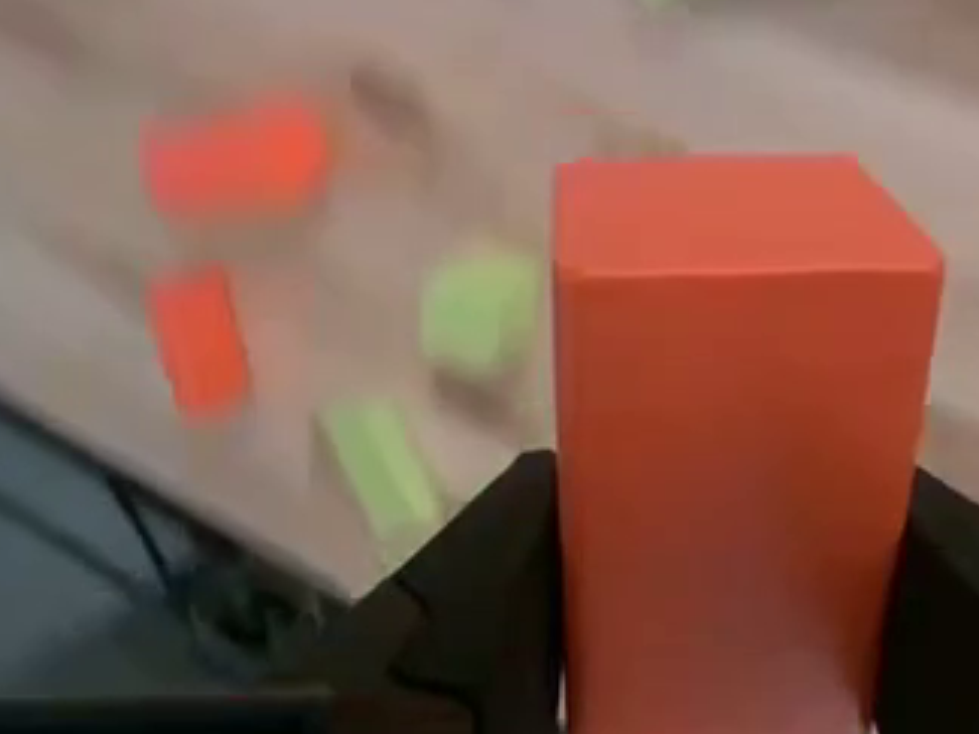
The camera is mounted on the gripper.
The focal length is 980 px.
The red-orange bar located at column 191, row 309 has a width of three centimetres.
The estimate for the length of the red-orange bar located at column 191, row 309 is six centimetres.
The true width of the small red block located at column 240, row 164 is four centimetres.
Along its longest axis, the small red block located at column 240, row 164 measures seven centimetres.
The 3D distance between the red-orange block located at column 744, row 264 and the small red block located at column 240, row 164 comes to thirty-one centimetres.
